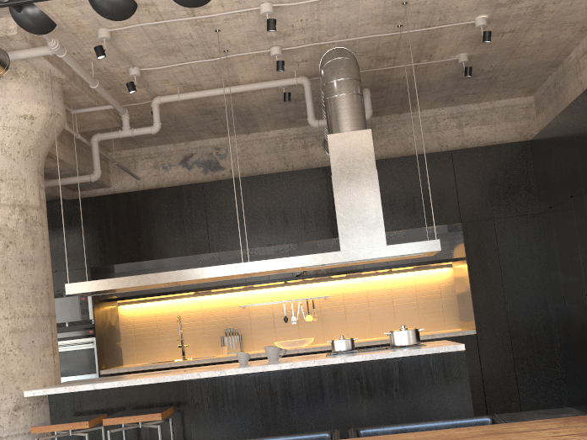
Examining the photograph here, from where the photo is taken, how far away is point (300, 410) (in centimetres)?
572

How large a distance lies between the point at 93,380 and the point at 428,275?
4726mm

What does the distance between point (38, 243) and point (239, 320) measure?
370cm

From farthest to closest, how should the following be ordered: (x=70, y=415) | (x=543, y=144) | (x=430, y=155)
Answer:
1. (x=430, y=155)
2. (x=543, y=144)
3. (x=70, y=415)

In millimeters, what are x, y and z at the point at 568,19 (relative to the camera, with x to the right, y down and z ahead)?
(2579, -1880, 7233)

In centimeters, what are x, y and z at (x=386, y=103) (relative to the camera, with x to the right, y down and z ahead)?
(115, -142, 931)

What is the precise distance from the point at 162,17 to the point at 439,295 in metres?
5.21

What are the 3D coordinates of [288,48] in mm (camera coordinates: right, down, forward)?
(-49, -1582, 6979)

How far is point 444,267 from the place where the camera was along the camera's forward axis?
375 inches

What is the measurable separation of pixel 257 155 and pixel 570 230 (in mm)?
4088

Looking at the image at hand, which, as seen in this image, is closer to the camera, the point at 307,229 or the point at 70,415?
the point at 70,415

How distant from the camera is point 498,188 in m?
8.62

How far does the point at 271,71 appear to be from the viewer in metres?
7.61

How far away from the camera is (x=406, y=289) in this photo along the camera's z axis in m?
9.52

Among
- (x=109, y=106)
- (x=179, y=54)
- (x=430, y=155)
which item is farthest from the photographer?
(x=430, y=155)

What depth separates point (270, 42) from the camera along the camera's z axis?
6.85m

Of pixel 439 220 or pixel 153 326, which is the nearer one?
pixel 439 220

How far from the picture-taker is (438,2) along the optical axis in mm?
6432

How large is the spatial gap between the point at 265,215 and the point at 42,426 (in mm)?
3949

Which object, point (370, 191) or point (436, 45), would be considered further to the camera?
point (436, 45)

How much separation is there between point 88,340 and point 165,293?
45.1 inches

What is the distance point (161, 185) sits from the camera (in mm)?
9897

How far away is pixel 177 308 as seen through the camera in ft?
31.7
